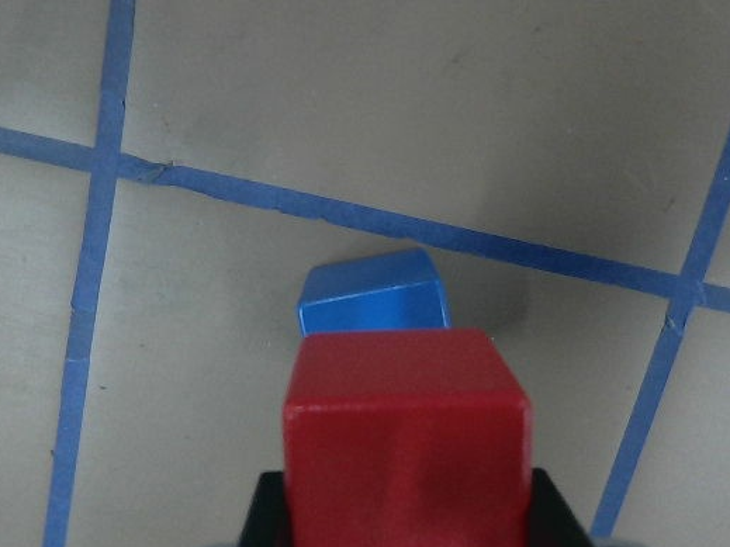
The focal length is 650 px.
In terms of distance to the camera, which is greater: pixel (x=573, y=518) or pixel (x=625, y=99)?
pixel (x=625, y=99)
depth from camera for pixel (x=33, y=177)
25.4 cm
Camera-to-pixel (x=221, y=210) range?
25.8 cm
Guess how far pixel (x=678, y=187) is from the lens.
25.7 cm
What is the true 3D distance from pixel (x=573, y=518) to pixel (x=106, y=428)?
21.5 cm
